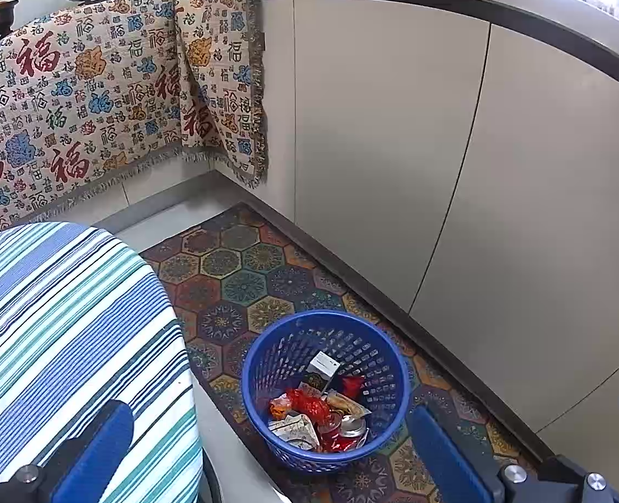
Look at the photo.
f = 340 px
Range to the striped cloth at <3, 362>?
Answer: 20.6 centimeters
How much more distant from the viewpoint is the patterned cloth at <57, 114> than the blue plastic basket at <276, 362>?
Answer: 12.5 centimeters
90 centimeters — is the spot at <384, 59> closer than that to the camera?
Answer: Yes
